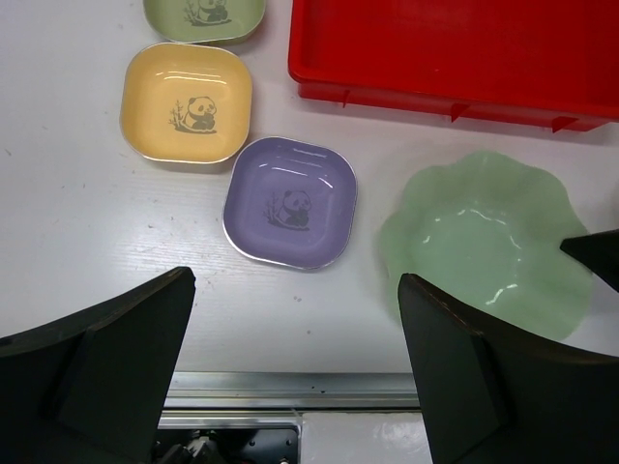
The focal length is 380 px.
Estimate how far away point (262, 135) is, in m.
0.472
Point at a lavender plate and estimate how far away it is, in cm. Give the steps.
Position in the image: (288, 210)
Edge pixels: (229, 189), (352, 218)
Apparent span = √((352 - 229)² + (218 - 189)²) = 126 px
Real span ≈ 14.6 cm
Distance = focal length × real span / apparent span = 380 × 14.6 / 126 = 44.0 cm
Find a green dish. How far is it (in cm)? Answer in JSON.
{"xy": [480, 224], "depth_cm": 48.6}
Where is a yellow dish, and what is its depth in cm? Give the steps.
Position in the image: (186, 111)
Edge pixels: (123, 98), (249, 109)
Apparent span = √((249 - 123)² + (109 - 98)²) = 126 px
Real span ≈ 14.3 cm
Distance = focal length × real span / apparent span = 380 × 14.3 / 126 = 43.1 cm
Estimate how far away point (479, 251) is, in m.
0.481
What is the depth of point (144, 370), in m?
0.109
